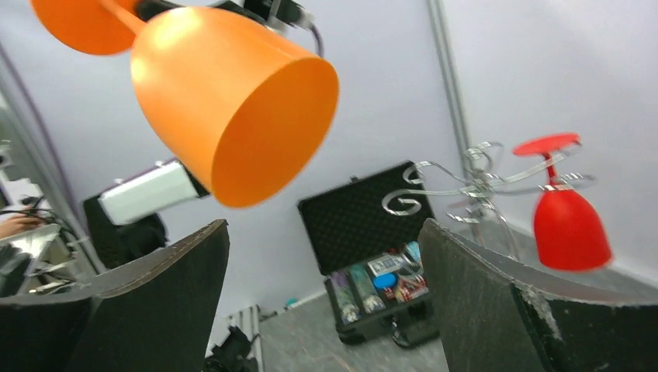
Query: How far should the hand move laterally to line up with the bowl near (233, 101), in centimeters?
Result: Left 3.6cm.
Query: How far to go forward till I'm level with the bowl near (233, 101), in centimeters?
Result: 2.8cm.
